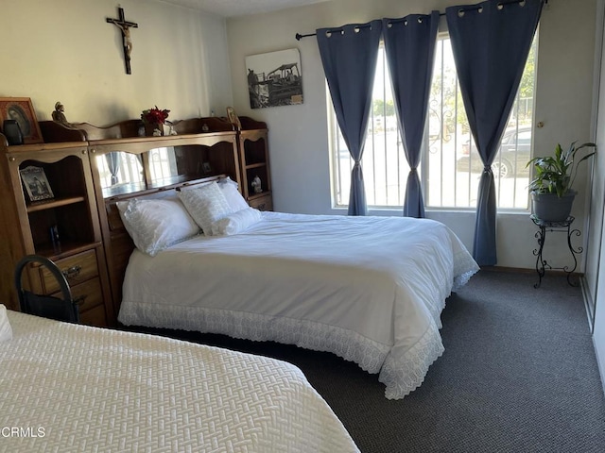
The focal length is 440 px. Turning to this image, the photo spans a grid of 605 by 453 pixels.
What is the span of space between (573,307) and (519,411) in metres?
1.44

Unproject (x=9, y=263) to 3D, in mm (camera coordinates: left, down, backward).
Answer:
(1715, 219, -2551)

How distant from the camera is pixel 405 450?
1891mm

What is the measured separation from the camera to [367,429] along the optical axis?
2.03 metres

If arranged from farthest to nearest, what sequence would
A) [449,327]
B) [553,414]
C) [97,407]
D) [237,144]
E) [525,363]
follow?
1. [237,144]
2. [449,327]
3. [525,363]
4. [553,414]
5. [97,407]

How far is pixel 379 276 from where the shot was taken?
232cm

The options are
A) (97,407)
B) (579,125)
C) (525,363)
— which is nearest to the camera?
(97,407)

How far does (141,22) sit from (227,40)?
3.85 feet

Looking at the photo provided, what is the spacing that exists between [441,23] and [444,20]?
0.03 metres

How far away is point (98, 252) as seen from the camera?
2924 millimetres

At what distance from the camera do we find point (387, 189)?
444 centimetres

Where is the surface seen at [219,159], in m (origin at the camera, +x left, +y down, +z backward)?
(0.82, -0.66, -4.32)

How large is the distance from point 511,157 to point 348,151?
1.53 meters

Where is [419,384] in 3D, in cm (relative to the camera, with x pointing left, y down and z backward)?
(-59, 81, -222)

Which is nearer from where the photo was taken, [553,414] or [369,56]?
[553,414]

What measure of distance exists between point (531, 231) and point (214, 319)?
9.30 ft

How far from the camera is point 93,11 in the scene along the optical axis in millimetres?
3271

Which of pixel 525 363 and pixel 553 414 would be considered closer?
pixel 553 414

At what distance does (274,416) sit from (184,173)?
3.25m

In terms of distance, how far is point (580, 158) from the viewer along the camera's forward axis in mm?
3527

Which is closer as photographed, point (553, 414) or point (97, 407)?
point (97, 407)

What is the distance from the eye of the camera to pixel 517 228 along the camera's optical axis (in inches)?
152

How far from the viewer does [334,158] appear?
4598 mm
